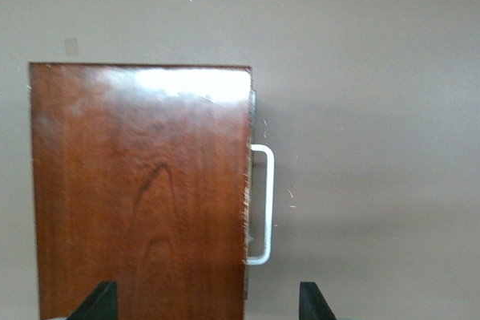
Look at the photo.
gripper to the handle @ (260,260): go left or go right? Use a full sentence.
With respect to the fingers, the handle @ (260,260) is located on the right.
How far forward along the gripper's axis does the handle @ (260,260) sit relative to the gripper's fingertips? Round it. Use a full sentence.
Ignoring sideways offset, the handle @ (260,260) is ahead of the fingertips along the gripper's axis by 26 cm.
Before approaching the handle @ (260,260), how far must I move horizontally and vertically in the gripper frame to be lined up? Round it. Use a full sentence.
It's 5 cm to the right and 8 cm down in the gripper's frame.
